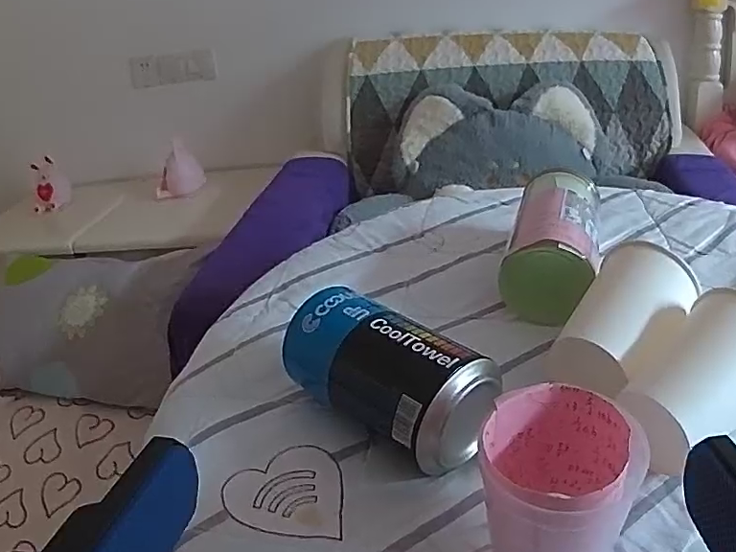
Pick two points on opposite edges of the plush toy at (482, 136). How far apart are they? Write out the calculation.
Actual size ≈ 39.3 cm
Endpoints: (393, 147), (597, 123)
Size in pixels = √((597 − 393)² + (147 − 123)²) = 205 px
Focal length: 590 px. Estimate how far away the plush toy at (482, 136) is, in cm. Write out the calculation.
Distance from the camera = focal length × actual size ÷ size in pixels = 590 × 39.3 ÷ 205 = 113.1 cm
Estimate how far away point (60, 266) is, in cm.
111.2
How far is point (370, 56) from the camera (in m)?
1.202
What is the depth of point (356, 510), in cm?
26.9
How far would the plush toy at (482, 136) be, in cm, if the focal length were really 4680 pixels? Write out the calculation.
Distance from the camera = focal length × actual size ÷ size in pixels = 4680 × 39.3 ÷ 205 = 897.2 cm
